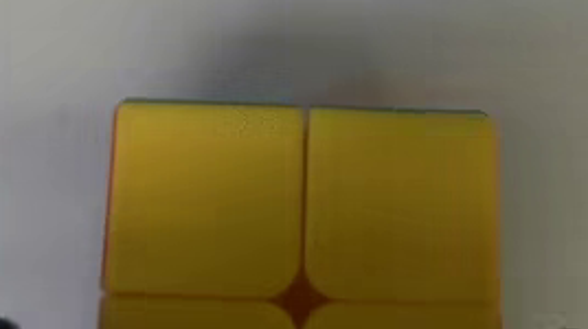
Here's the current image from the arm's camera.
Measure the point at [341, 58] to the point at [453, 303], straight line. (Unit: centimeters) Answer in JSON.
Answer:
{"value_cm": 7.0}
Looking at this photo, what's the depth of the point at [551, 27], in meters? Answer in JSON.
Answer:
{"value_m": 0.152}
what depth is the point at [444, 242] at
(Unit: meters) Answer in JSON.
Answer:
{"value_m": 0.094}
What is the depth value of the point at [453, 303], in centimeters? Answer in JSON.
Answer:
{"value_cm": 9.3}
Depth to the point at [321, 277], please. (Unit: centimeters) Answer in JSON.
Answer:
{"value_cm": 9.2}
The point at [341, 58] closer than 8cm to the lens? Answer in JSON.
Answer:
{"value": false}
